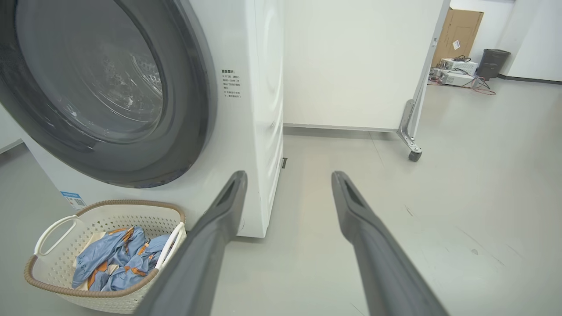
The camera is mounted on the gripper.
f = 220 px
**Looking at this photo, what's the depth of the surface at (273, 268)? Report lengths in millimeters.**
Somewhere near 551 mm.

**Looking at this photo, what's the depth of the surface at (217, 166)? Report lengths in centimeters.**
Roughly 46.2 cm from the viewpoint.

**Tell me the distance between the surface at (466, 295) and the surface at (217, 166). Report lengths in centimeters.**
About 65.2 cm, straight-line.

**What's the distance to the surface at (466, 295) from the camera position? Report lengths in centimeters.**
Estimated at 48.5 cm.

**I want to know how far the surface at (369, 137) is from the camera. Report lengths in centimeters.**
The surface at (369, 137) sits about 113.8 cm away.

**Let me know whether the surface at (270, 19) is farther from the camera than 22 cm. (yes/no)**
Yes

